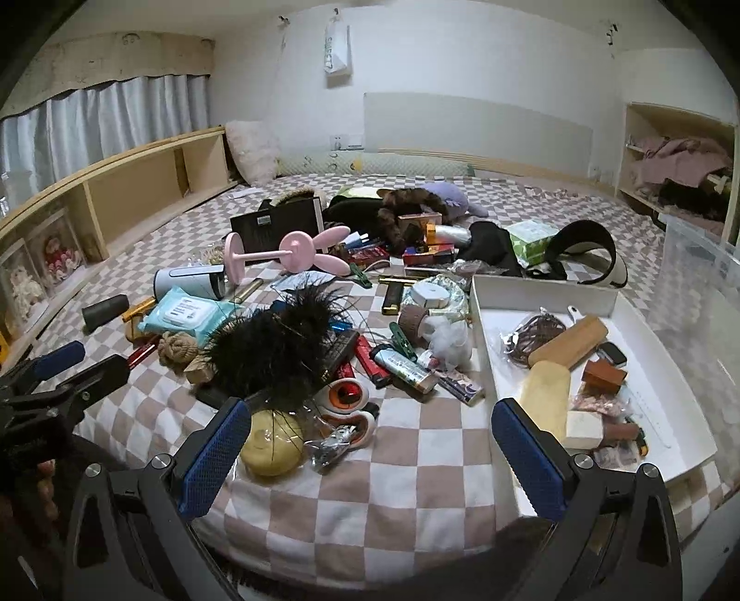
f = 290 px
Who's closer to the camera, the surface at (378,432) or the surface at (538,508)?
The surface at (538,508)
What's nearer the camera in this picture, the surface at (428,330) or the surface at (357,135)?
The surface at (428,330)
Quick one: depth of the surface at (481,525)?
0.168 metres
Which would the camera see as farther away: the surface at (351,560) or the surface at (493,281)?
The surface at (493,281)
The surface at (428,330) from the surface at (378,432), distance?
0.132 metres
